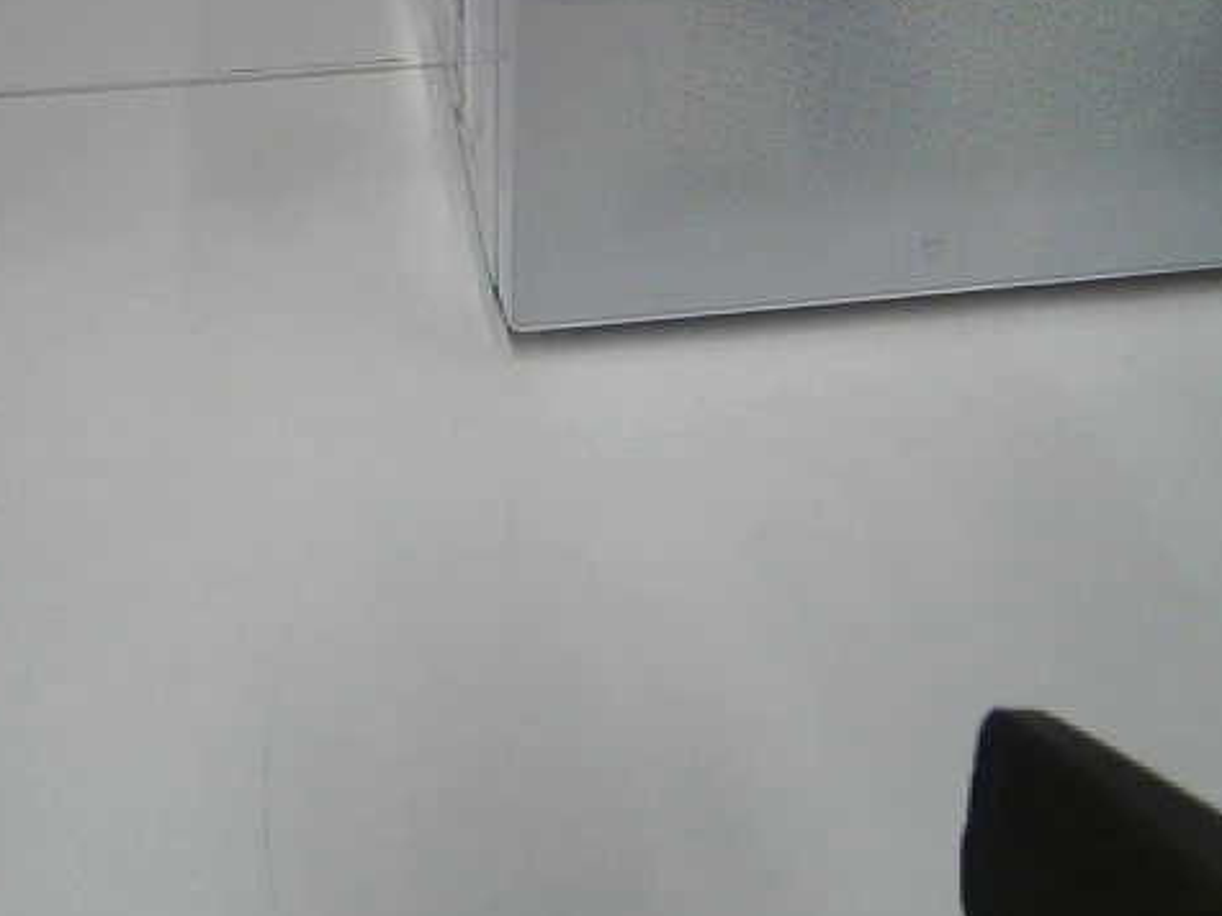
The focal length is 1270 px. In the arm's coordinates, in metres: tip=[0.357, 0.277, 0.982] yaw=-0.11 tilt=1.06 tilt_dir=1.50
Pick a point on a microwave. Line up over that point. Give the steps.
Microwave: pixel (724, 106)
Where the gripper would land: below the picture
Gap right in the picture ≈ 0.094 m
Gap up in the picture ≈ 0.351 m
Picture right, in the arm's axes = (cos(yaw), sin(yaw)) = (cos(-0.11), sin(-0.11)) = (0.994, -0.110)
Picture up, in the arm's axes = (-sin(yaw), cos(yaw)) = (0.110, 0.994)
Move = gap right × picture right + gap up × picture up = 0.094 × (0.994, -0.110) + 0.351 × (0.110, 0.994) = (0.132, 0.339) m
Target = tip + move = (0.357, 0.277) + (0.132, 0.339) = (0.489, 0.616) m
Length of the move = √(0.132² + 0.339²) = 0.364 m
Already lined up (within 0.02 m)? 0.364 ≥ 0.02, so no
